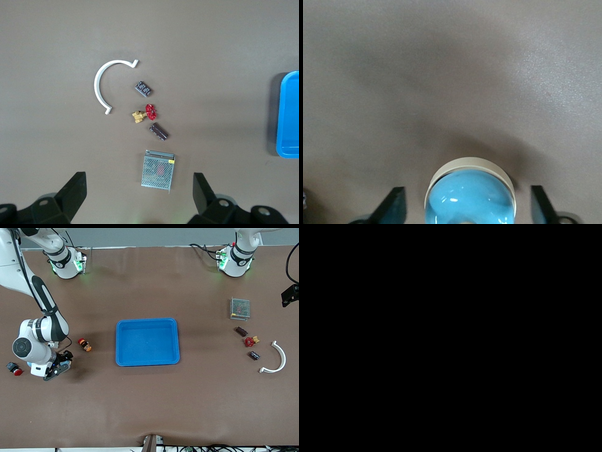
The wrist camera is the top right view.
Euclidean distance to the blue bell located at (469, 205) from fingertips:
2.8 cm
